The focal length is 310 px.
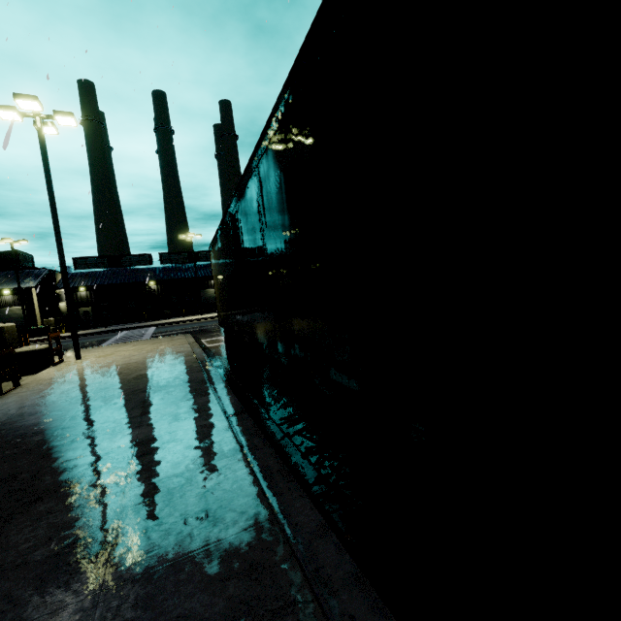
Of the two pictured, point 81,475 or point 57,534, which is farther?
point 81,475

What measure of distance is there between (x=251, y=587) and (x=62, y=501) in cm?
247

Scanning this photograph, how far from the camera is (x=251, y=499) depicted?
2895 millimetres

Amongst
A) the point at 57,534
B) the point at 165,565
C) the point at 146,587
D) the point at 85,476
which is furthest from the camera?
the point at 85,476

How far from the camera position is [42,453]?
4.37 metres

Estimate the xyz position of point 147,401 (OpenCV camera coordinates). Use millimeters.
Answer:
(-3289, 1825, 6246)

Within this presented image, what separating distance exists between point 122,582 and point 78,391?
277 inches

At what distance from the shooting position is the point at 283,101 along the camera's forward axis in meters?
2.91

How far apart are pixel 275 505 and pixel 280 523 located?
23cm

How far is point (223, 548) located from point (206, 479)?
1.03 m

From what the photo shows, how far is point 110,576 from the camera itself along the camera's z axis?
2.22 meters

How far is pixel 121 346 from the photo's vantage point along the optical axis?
15.7 metres

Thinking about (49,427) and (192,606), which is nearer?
(192,606)

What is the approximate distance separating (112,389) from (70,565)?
5.89 m

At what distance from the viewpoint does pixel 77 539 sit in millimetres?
2623

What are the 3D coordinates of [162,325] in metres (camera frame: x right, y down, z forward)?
(-15.18, 1.54, 31.84)

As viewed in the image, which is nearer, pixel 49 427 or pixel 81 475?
pixel 81 475

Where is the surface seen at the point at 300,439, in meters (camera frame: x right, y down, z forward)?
(-0.15, 1.87, 4.51)

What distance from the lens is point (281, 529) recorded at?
2480 mm

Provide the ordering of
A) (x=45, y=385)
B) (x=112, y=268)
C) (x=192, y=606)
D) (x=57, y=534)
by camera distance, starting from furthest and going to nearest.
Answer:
(x=112, y=268), (x=45, y=385), (x=57, y=534), (x=192, y=606)

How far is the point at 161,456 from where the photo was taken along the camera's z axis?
3.90 m

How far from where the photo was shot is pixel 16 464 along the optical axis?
4129mm

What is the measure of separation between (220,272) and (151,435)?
17.5 feet
